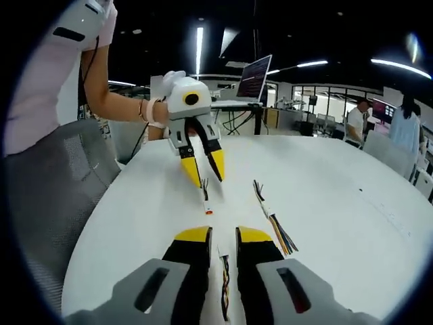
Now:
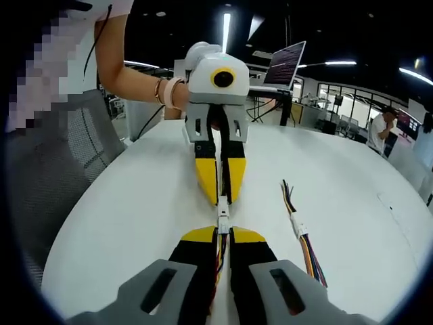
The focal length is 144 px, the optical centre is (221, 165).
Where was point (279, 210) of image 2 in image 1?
[251, 201]
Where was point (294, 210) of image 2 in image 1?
[263, 200]
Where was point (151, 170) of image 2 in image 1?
[149, 185]
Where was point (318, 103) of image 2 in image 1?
[294, 105]
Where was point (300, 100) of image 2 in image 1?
[276, 105]
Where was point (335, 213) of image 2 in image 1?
[302, 200]
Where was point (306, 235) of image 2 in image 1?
[273, 215]
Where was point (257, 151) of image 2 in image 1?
[233, 160]
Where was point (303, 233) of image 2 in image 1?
[271, 214]
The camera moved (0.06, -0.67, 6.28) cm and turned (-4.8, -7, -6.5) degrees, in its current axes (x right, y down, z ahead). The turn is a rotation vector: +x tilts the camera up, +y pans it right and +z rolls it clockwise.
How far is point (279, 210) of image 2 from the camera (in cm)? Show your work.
In image 1: (251, 201)
Lens distortion: too large to triangulate
Depth by eye ≈ 16.2 cm
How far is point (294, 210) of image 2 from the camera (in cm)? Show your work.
In image 1: (263, 200)
Lens distortion: too large to triangulate
Depth by eye ≈ 15.5 cm
